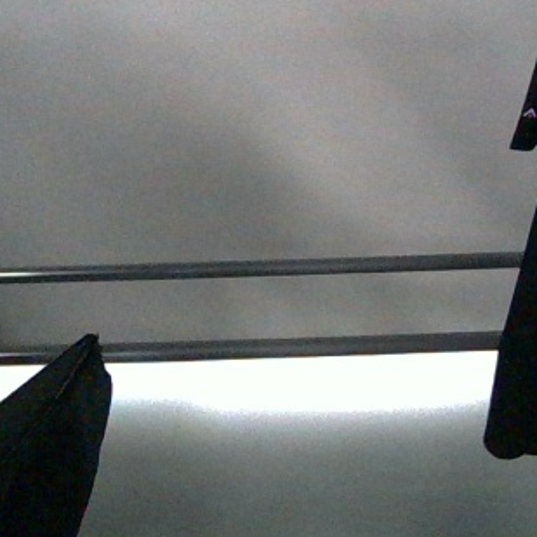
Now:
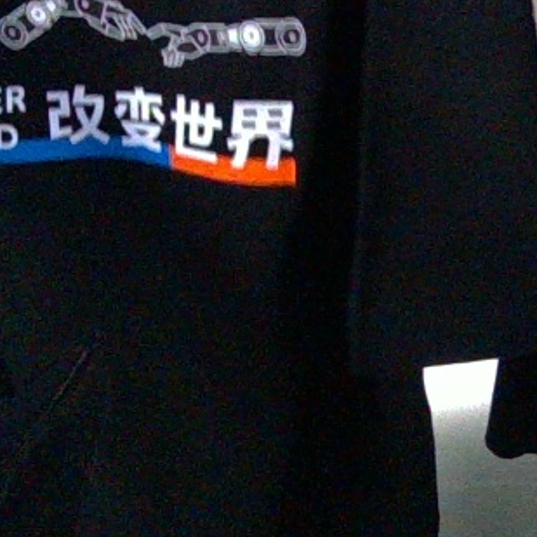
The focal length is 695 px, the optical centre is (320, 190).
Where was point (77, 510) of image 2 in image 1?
on the gripper
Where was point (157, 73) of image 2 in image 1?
moved
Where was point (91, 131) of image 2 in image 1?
moved
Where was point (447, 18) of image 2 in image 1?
moved
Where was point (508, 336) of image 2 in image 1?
moved
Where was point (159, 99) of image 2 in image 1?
moved
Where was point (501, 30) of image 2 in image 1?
moved
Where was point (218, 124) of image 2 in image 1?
moved
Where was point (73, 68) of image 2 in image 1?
moved
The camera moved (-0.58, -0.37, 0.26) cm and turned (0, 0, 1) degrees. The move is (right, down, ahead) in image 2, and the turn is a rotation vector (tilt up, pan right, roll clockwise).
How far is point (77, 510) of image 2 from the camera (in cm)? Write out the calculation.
In image 1: it moves with the camera, so can't triangulate
Depth: about 9.2 cm
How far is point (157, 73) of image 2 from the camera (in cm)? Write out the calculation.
In image 1: it moved, so can't triangulate
Depth: about 31.1 cm
